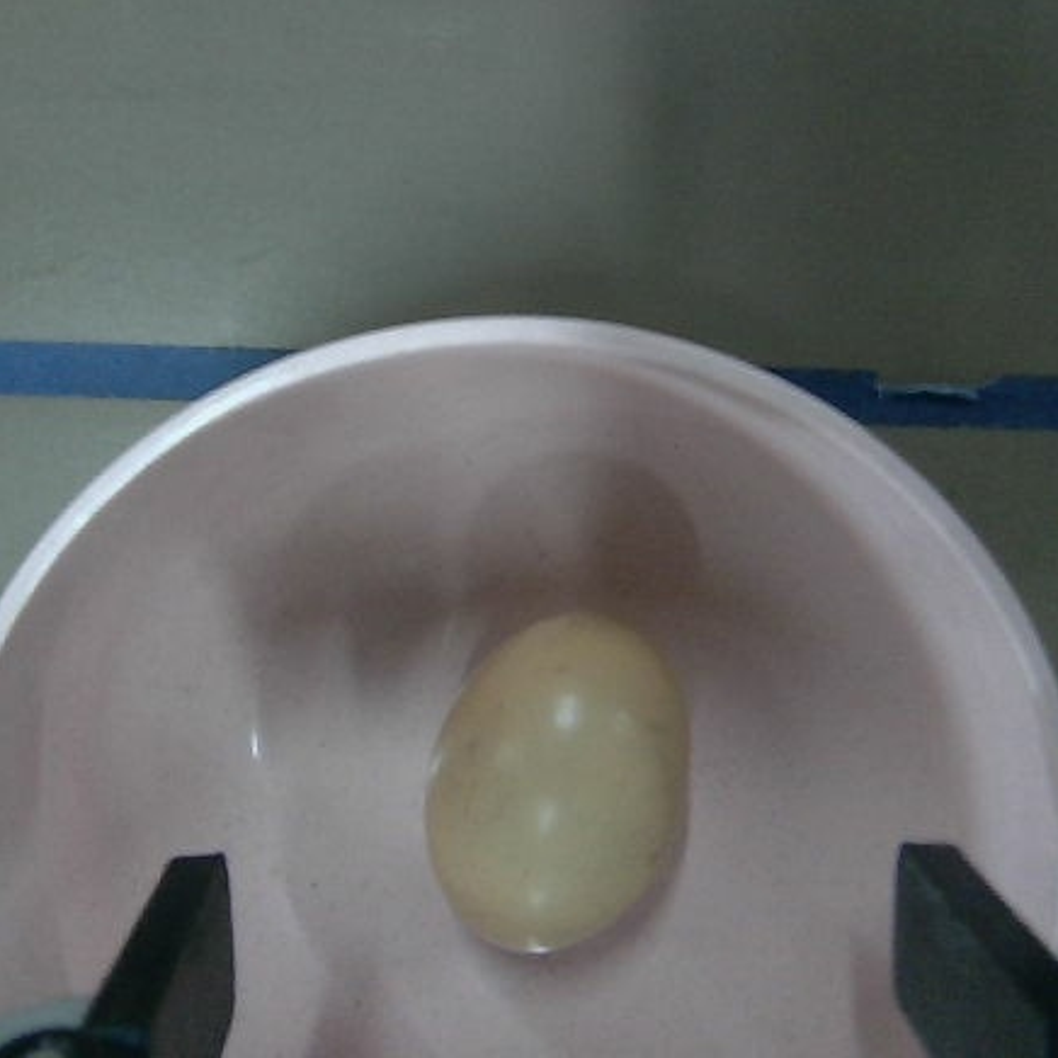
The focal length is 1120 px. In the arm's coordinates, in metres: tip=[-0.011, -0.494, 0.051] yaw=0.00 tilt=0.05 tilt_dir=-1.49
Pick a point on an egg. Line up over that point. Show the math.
Egg: at (554, 814)
Where the gripper would land: (546, 830)
Offset right in the picture ~ 0.001 m
Offset up in the picture ~ 0.003 m
Picture right, in the arm's axes = (cos(yaw), sin(yaw)) = (cos(0.00), sin(0.00)) = (1.000, 0.000)
Picture up, in the arm's axes = (-sin(yaw), cos(yaw)) = (0.000, 1.000)
Move = offset right * picture right + offset up * picture up = 0.001 * (1.000, 0.000) + 0.003 * (0.000, 1.000) = (0.001, 0.003) m
Goal = tip + move = (-0.011, -0.494) + (0.001, 0.003) = (-0.010, -0.491) m
Length of the move = sqrt(0.001**2 + 0.003**2) = 0.003 m
Already lined up (within 0.02 m)? 0.003 < 0.02, so yes
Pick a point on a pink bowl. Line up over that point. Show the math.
Pink bowl: at (222, 663)
Where the gripper would land: (546, 830)
Offset right in the picture ~ -0.055 m
Offset up in the picture ~ 0.020 m
Picture right, in the arm's axes = (cos(yaw), sin(yaw)) = (cos(0.00), sin(0.00)) = (1.000, 0.000)
Picture up, in the arm's axes = (-sin(yaw), cos(yaw)) = (0.000, 1.000)
Move = offset right * picture right + offset up * picture up = -0.055 * (1.000, 0.000) + 0.020 * (0.000, 1.000) = (-0.055, 0.020) m
Goal = tip + move = (-0.011, -0.494) + (-0.055, 0.020) = (-0.066, -0.474) m
Length of the move = sqrt((-0.055)**2 + 0.020**2) = 0.059 m
Already lined up (within 0.02 m)? 0.059 >= 0.02, so no
